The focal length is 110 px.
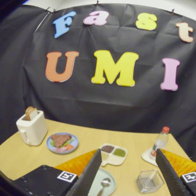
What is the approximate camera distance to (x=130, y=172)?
360 millimetres

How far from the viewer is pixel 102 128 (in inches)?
33.99

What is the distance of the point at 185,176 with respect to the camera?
0.042m

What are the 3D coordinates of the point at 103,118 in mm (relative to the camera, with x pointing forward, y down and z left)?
(848, 185, -38)

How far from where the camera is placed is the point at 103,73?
31.79 inches

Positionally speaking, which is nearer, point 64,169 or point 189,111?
point 64,169

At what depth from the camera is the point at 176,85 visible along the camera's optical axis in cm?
70.1

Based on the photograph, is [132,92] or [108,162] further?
[132,92]

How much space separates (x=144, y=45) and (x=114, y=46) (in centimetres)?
23.5

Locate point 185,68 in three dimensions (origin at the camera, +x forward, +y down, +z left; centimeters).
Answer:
(65.6, -29.6, -68.3)

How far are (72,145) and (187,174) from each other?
58.4 centimetres

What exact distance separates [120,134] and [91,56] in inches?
27.31

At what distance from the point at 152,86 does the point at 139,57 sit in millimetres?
281

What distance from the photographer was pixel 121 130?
0.836 metres

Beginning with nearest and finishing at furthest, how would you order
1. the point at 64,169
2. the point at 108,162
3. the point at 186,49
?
the point at 64,169 < the point at 108,162 < the point at 186,49

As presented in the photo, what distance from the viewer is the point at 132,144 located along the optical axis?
0.576 meters

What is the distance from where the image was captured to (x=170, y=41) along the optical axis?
2.164ft

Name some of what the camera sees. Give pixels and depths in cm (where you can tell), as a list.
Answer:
- light wooden desk (130, 140): 62.4 cm
- wire holder (149, 181)
- pale green plate (109, 189)
